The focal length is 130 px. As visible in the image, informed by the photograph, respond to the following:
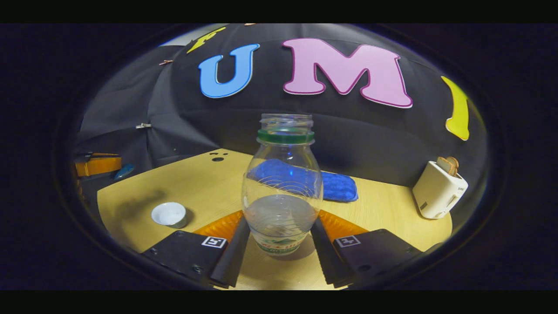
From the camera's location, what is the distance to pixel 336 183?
1.132 ft

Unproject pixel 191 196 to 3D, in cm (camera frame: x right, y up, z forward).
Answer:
(-24.3, -9.0, 29.1)

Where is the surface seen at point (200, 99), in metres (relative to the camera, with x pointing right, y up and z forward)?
(-0.351, 0.344, 0.417)

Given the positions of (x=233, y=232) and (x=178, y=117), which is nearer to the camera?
(x=233, y=232)

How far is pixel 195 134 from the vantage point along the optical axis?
525mm

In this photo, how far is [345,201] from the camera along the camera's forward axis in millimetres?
310

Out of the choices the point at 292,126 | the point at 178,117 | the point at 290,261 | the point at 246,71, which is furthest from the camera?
the point at 178,117

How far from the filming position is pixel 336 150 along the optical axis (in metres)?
0.408

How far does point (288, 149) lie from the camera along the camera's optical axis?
0.272 feet

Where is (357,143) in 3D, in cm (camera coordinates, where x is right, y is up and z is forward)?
(24.8, 8.8, 35.9)

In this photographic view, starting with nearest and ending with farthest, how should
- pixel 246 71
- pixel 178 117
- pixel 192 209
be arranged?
pixel 192 209, pixel 246 71, pixel 178 117

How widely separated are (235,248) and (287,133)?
97 millimetres

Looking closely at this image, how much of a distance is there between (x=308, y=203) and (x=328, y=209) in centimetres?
23.3

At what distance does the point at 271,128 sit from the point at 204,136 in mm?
606

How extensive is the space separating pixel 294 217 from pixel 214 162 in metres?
0.499

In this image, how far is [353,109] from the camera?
29.6cm

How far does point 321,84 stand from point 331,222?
1.230ft

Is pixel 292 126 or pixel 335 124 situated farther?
pixel 335 124

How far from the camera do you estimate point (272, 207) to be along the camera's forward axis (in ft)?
0.292

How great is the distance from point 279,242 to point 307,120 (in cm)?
11.9

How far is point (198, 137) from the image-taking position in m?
0.540

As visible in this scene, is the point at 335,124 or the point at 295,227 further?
the point at 335,124

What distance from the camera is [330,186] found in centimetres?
34.0
